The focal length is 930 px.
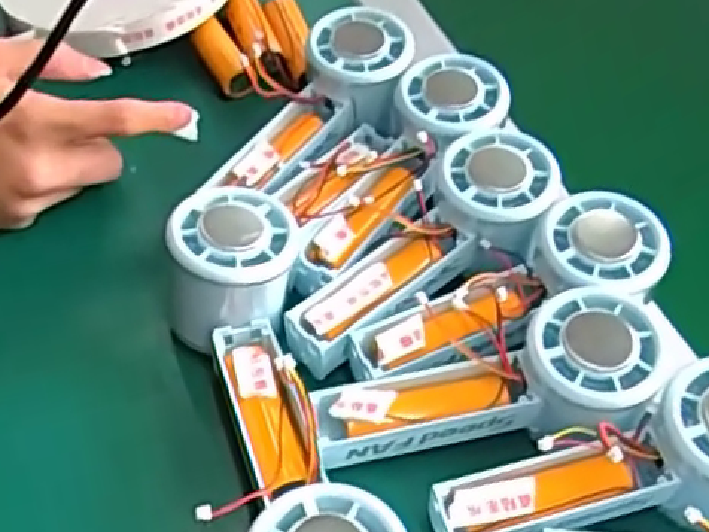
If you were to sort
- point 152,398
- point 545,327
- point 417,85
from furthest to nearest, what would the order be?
point 417,85, point 152,398, point 545,327

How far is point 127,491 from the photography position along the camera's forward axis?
1.327 ft

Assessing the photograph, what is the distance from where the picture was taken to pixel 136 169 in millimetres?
498

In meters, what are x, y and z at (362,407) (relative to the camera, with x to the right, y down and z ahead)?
(0.003, 0.058, 0.383)

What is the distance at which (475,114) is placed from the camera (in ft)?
1.54

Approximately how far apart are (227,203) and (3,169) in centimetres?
10.8

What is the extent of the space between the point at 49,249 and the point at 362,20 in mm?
205

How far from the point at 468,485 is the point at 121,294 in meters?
0.20

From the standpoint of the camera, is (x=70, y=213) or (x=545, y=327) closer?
(x=545, y=327)

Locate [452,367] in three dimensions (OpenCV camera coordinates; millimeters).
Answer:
(42, 43, 398)

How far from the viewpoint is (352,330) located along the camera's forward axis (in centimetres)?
40.9

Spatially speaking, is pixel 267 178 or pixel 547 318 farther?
pixel 267 178

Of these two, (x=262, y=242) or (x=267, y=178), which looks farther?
(x=267, y=178)

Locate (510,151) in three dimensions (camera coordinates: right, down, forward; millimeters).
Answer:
(75, -55, 446)

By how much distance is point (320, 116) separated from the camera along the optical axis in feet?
1.63

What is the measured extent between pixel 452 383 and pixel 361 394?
0.04 m

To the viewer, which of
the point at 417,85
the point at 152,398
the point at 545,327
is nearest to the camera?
the point at 545,327

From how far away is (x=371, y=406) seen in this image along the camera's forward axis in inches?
15.09

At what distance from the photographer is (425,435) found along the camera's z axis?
0.39m

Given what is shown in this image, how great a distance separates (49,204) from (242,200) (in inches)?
4.24

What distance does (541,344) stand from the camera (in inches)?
15.21

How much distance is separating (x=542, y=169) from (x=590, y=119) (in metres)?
1.11

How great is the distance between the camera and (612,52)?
1.42 m
